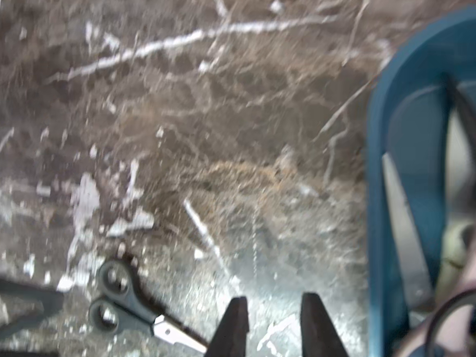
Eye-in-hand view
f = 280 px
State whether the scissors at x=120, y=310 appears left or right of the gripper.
left
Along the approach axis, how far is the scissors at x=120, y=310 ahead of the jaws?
~9.0 cm
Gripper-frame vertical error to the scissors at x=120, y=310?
12.4 cm down
